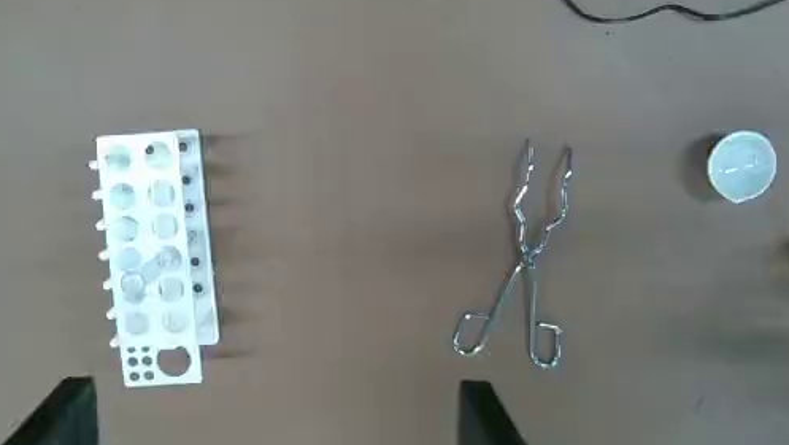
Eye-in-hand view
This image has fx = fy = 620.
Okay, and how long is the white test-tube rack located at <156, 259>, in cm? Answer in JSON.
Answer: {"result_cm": 22.0}
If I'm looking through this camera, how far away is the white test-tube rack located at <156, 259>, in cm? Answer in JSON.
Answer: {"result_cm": 53.1}
